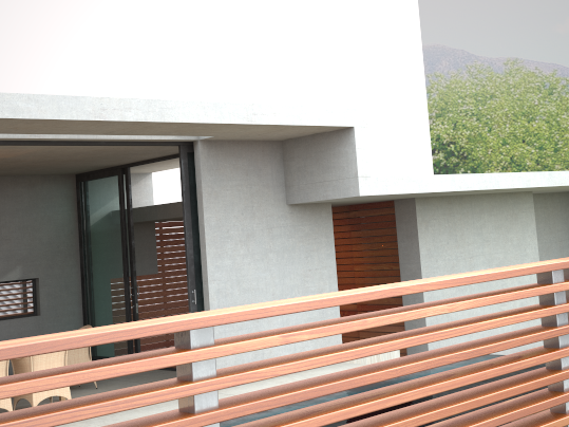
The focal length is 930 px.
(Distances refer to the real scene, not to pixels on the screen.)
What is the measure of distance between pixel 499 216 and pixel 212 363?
47.6 ft

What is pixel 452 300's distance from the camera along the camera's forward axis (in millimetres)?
3370

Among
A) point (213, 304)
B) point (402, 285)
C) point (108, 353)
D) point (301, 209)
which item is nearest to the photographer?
point (402, 285)

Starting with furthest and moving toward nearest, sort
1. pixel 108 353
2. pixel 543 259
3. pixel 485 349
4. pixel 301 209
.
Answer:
pixel 543 259 > pixel 108 353 > pixel 301 209 > pixel 485 349

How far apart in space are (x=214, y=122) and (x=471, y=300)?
25.4ft

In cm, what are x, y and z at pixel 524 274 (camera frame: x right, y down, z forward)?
(92, 23, 355)

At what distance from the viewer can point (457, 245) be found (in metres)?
15.7

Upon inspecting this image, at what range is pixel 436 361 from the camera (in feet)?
10.5

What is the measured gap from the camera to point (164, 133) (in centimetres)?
1148

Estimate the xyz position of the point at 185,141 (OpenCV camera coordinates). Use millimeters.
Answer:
(-1311, -966, 12512)

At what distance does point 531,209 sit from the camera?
1720 cm

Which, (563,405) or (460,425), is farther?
(563,405)

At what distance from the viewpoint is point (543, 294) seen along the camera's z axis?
362cm

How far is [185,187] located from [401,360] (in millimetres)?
9542

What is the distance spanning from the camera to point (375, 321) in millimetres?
3017

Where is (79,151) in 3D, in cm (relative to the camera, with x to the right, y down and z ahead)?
(-276, -85, 1287)

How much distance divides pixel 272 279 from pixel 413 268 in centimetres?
310

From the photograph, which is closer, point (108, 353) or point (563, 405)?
point (563, 405)

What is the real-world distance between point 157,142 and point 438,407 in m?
9.47

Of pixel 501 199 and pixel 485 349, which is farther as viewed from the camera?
pixel 501 199

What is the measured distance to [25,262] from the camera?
16018 millimetres

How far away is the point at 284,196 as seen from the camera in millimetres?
13373

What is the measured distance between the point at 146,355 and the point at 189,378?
0.15 m
